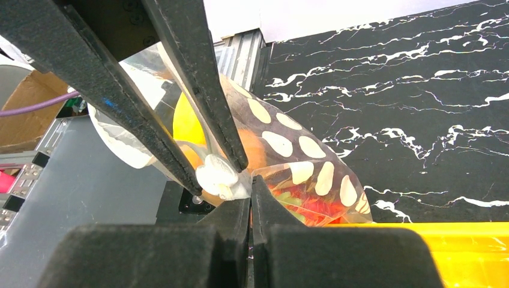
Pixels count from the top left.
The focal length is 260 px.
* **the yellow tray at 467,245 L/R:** Right
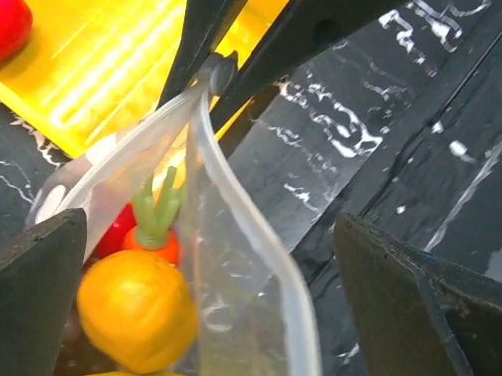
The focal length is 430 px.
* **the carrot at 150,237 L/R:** Left
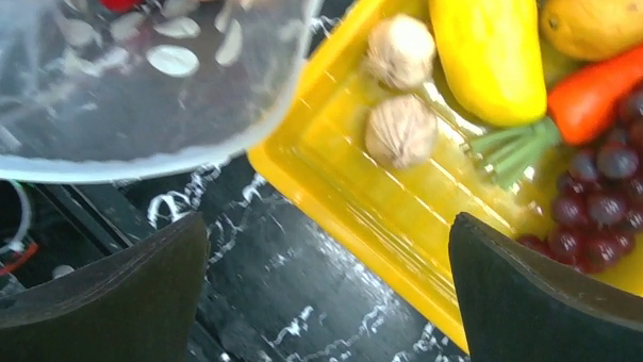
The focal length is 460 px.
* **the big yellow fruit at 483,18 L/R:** Right
